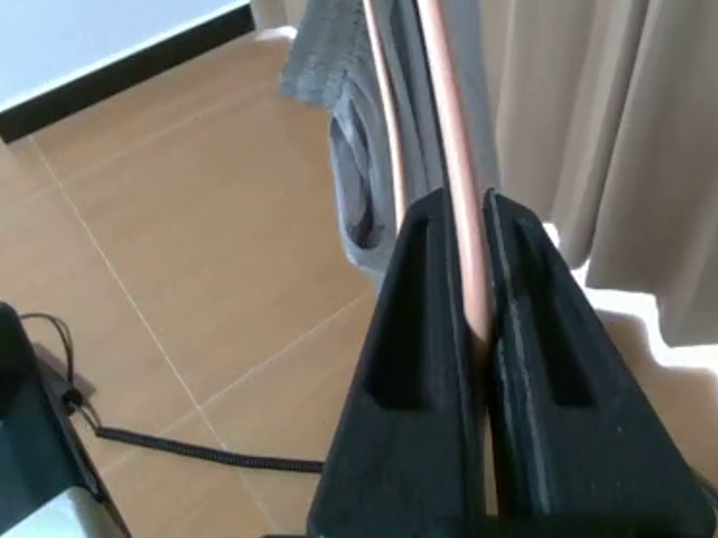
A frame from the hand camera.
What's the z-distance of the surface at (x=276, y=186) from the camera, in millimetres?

1518 mm

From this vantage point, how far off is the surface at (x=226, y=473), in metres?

1.156 m

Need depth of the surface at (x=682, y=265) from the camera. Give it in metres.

1.016 m

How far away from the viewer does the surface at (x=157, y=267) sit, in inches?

57.2 in

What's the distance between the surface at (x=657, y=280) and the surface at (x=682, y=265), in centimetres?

9.0 cm

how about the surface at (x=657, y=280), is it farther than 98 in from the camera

no

